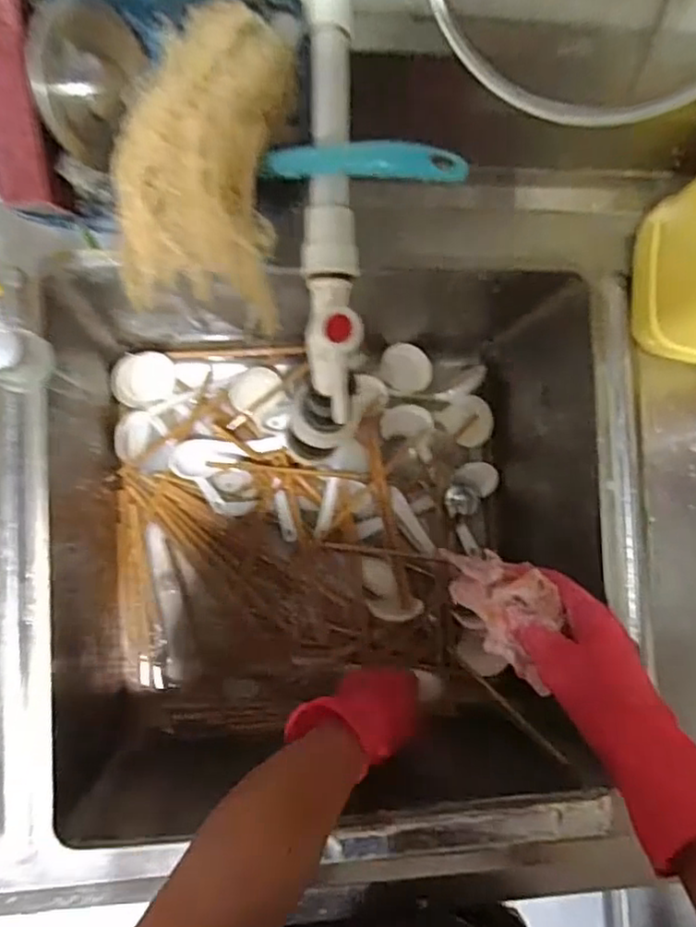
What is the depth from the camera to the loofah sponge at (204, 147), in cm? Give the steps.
Opposite edges: (221, 0), (195, 298)
Real span parallel to the image plane ≈ 16.8 cm
Apparent span = √((221 − 195)² + (298 − 0)²) = 299 px
Focal length ≈ 650 px
Distance from the camera = focal length × real span / apparent span = 650 × 16.8 / 299 = 36.5 cm
